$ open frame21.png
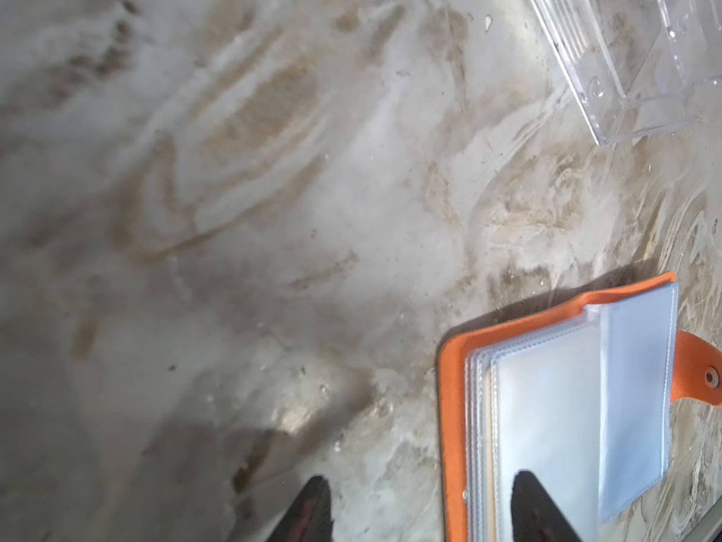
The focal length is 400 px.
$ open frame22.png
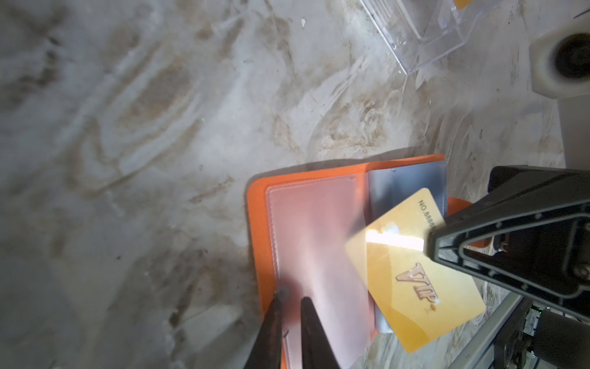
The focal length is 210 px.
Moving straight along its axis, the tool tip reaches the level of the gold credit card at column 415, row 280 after 0.02 metres.
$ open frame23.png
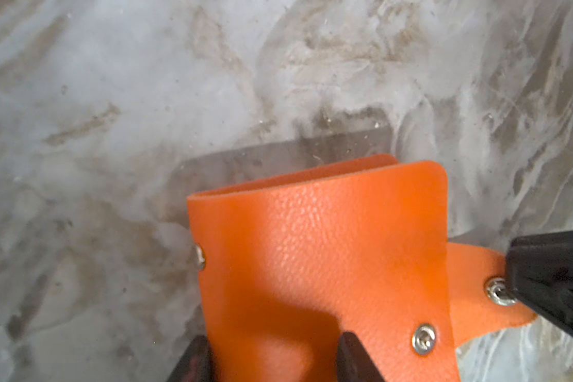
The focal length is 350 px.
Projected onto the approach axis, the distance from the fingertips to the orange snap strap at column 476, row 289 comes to 0.02 metres.
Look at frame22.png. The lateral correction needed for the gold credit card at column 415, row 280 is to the right.
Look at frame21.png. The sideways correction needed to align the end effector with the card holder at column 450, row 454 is 0.01 metres right.
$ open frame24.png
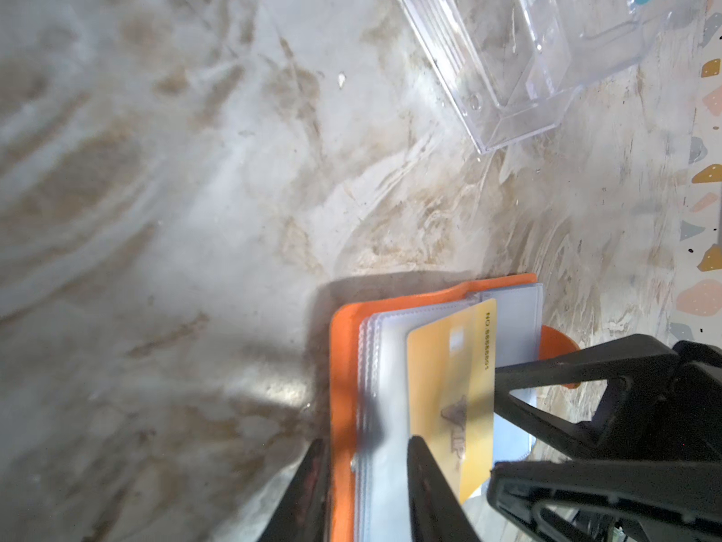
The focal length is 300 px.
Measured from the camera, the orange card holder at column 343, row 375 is 0.10 metres away.
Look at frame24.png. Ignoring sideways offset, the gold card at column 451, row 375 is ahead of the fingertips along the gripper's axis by 0.03 metres.
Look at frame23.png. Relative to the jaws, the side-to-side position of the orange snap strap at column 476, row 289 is 0.07 metres right.
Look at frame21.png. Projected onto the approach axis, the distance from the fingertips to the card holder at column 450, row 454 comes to 0.03 metres.
